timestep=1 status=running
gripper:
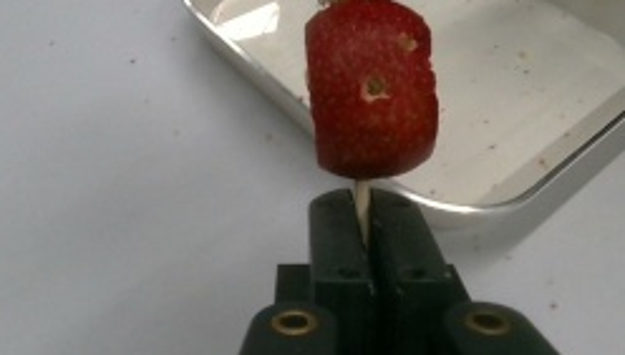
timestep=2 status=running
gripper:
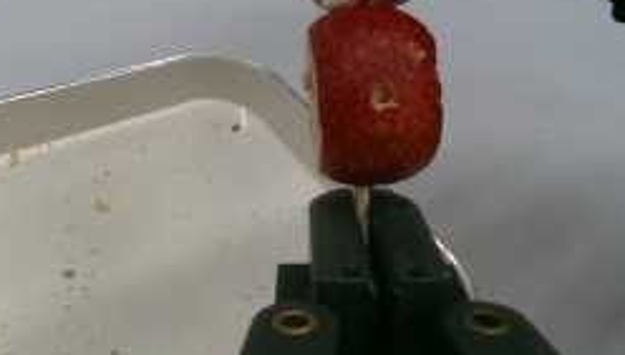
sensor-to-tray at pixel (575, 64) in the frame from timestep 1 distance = 217 mm
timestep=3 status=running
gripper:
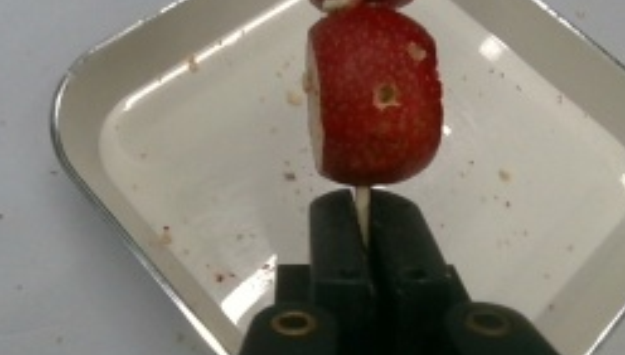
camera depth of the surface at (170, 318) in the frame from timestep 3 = 142 mm
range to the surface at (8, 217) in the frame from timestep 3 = 149 mm
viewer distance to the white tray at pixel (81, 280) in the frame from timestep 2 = 156 mm
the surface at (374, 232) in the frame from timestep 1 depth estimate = 92 mm
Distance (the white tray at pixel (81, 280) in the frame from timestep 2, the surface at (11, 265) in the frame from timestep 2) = 20 mm
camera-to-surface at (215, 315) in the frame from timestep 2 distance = 160 mm
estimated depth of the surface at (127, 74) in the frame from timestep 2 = 198 mm
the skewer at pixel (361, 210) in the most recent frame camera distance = 98 mm
